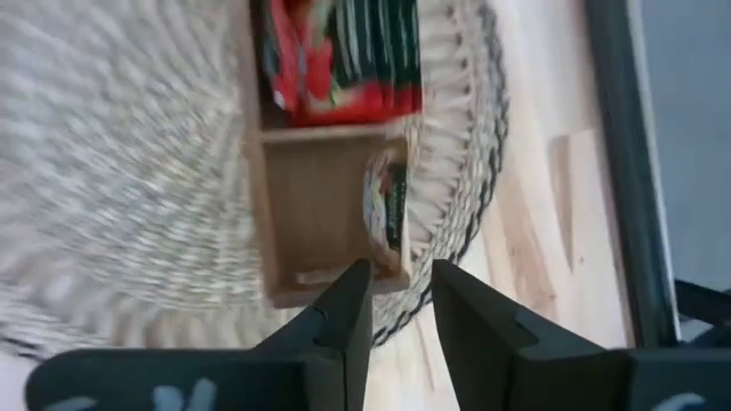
Range to the point at (x=635, y=136)? Use centimeters.
Roughly 26.4 cm from the viewpoint.

Estimate depth: the pale sachet near (x=386, y=196). Use centimeters.
18.4 cm.

Can you tell me which is farther away, the point at (x=374, y=87) or the point at (x=418, y=307)?
It's the point at (x=418, y=307).

